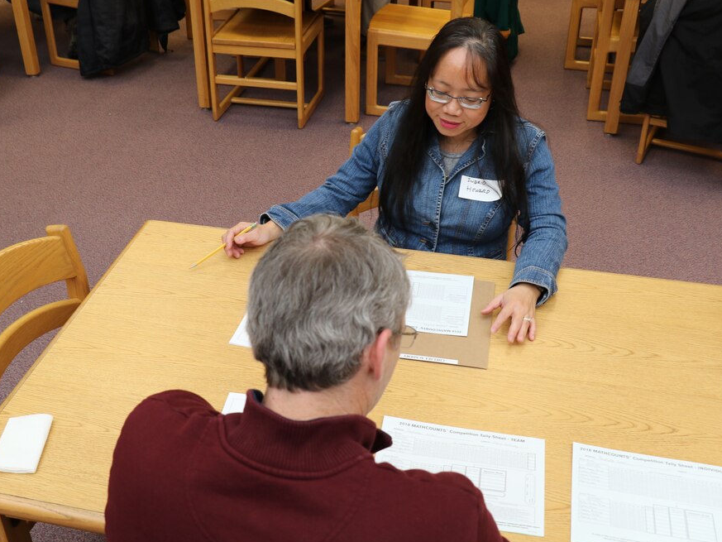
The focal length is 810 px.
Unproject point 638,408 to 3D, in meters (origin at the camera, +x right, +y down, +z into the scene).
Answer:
(0.47, 0.23, 1.39)

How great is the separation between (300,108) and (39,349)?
184cm

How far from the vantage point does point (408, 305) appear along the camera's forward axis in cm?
101

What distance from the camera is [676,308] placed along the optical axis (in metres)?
1.63

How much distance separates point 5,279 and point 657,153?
3118mm

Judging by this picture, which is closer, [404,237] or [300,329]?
[300,329]

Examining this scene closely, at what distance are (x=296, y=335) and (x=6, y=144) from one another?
3396mm

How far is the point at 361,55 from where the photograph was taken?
4819mm

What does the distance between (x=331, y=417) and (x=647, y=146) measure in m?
3.29

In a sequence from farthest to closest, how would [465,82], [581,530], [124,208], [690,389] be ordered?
[124,208]
[465,82]
[690,389]
[581,530]

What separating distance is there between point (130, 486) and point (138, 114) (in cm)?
347

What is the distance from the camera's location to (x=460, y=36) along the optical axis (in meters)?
1.73

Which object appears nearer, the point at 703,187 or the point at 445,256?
the point at 445,256

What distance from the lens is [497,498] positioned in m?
1.21

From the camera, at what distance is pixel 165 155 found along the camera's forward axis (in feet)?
12.3

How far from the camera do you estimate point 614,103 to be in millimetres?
3848

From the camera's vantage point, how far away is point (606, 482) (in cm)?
125

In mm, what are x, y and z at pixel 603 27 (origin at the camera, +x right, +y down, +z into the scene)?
(1154, -1159, 3878)

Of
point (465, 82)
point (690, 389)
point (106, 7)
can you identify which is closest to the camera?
point (690, 389)

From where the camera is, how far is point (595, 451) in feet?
4.28

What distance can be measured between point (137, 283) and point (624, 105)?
2598mm

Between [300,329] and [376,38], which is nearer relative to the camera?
[300,329]

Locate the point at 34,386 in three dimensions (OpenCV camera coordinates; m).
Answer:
(-0.58, 0.20, 1.41)
